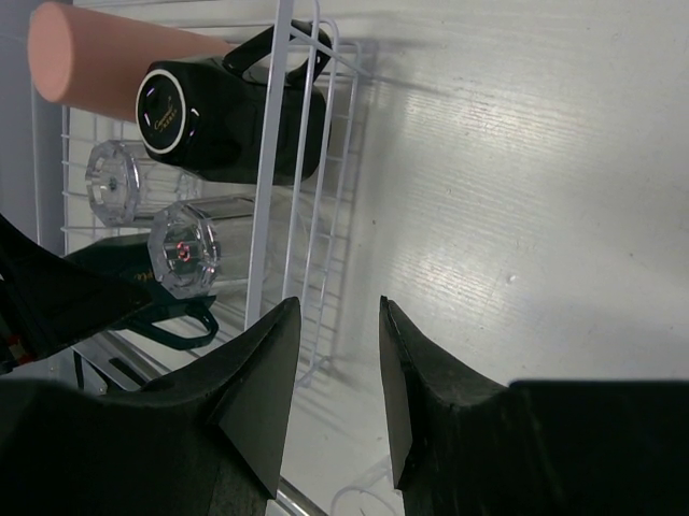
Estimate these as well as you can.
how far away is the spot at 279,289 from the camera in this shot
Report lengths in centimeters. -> Roughly 39.2cm
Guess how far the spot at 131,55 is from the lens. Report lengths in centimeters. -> Roughly 27.8cm
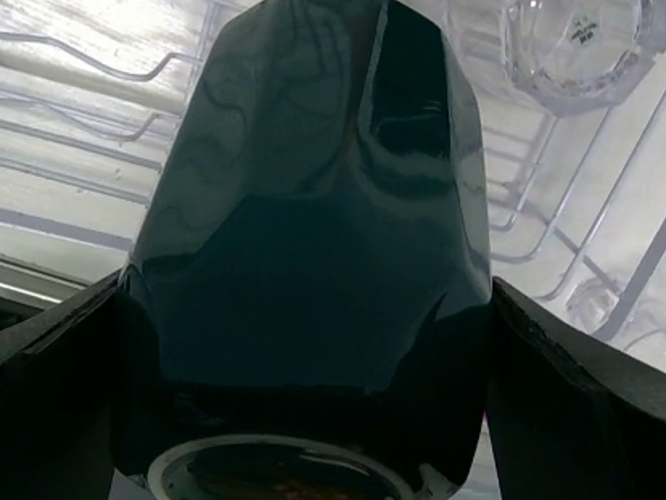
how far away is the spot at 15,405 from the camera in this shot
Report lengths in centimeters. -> Roughly 9.0cm
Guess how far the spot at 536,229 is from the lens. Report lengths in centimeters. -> Roughly 39.3cm
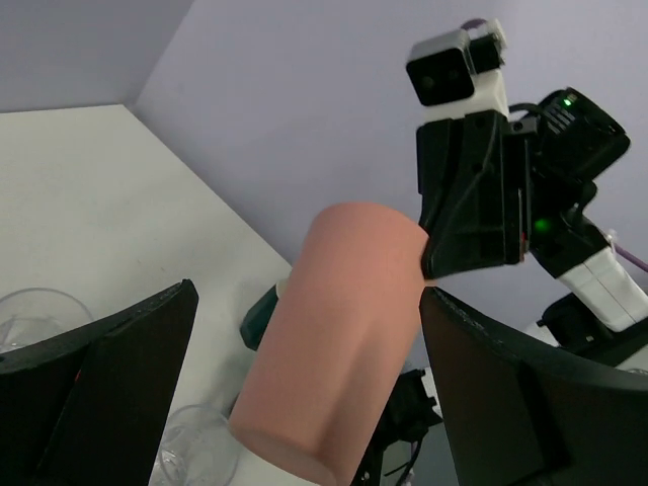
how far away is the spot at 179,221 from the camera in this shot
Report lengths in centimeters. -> Roughly 69.7cm
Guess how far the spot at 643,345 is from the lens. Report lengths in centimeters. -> Roughly 47.3cm
